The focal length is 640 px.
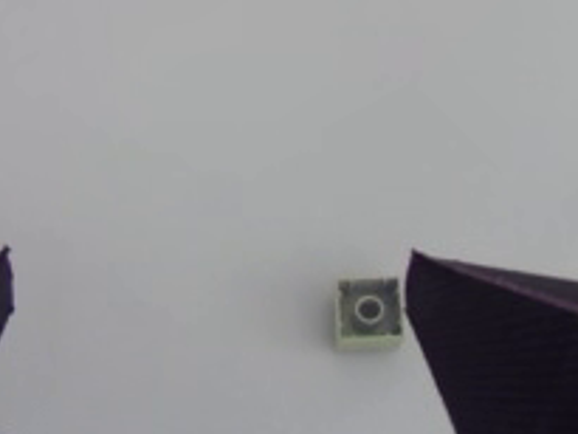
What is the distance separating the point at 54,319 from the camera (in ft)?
1.034

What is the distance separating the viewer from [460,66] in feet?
1.302

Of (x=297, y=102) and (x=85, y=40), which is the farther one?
(x=85, y=40)

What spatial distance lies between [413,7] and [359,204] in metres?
0.163

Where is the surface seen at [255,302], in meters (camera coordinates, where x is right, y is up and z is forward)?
(-0.016, -0.044, 0.322)

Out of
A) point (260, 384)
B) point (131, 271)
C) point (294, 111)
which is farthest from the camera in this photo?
point (294, 111)

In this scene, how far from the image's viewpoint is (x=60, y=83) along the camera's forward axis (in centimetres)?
39.3

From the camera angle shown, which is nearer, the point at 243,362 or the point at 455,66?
the point at 243,362

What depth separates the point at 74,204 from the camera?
1.142 ft

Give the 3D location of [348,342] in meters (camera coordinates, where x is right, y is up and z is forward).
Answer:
(0.028, -0.058, 0.292)

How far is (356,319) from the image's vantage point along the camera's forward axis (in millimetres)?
296

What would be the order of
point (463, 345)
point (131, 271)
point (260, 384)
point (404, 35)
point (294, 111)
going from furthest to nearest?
point (404, 35) → point (294, 111) → point (131, 271) → point (260, 384) → point (463, 345)

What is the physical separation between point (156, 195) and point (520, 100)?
0.755 ft

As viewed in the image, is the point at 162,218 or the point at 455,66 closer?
the point at 162,218

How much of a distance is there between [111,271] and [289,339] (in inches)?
3.91

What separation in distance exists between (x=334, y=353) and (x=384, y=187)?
99 mm

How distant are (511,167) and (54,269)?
0.861 feet

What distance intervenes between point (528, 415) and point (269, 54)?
1.144 feet

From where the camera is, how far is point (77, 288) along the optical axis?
32.4cm

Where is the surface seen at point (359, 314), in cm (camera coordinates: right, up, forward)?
(3.3, -4.6, 29.7)

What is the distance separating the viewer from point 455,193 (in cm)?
35.2

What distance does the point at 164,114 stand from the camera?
0.379 meters

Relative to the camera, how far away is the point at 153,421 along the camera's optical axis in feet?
0.957
